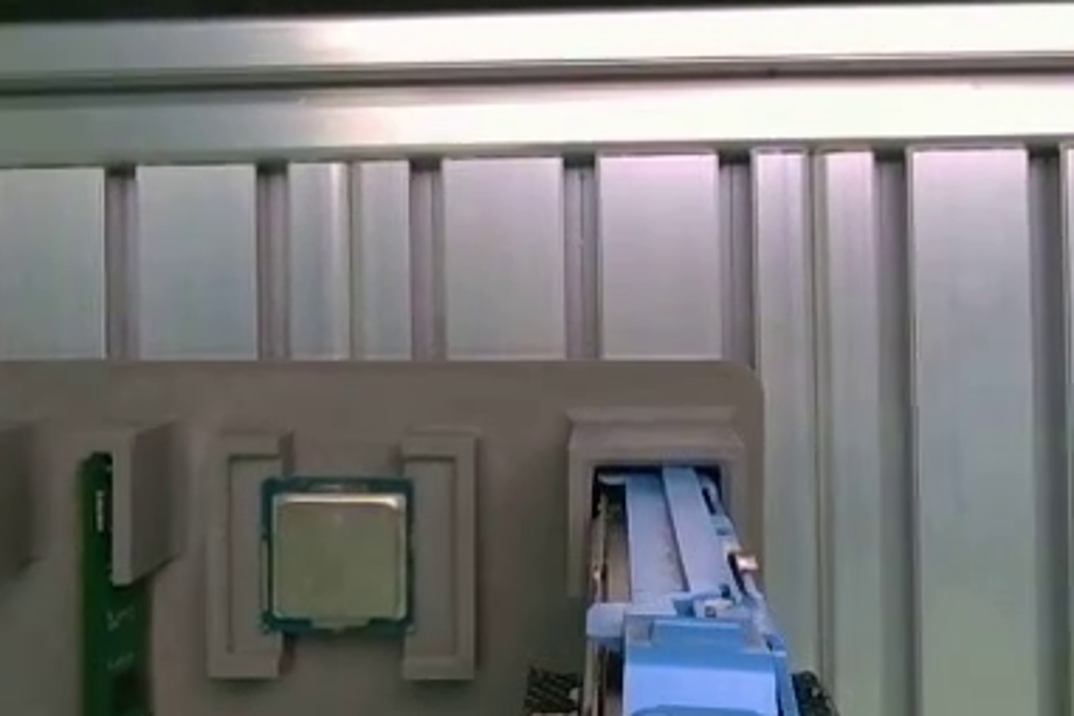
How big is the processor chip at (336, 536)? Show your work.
Real size ≈ 3.6 cm
Edges: (336, 480), (336, 630)
Size in the image = 630 - 480 = 150 px
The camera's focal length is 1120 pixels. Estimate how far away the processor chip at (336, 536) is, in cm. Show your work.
Distance from the camera = focal length * real size / size in the image = 1120 * 3.6 / 150 = 26.9 cm
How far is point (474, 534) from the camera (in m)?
0.270
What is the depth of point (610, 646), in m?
0.141
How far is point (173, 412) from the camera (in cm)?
27.6
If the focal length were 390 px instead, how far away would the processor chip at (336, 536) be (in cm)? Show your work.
Distance from the camera = focal length * real size / size in the image = 390 * 3.6 / 150 = 9.4 cm
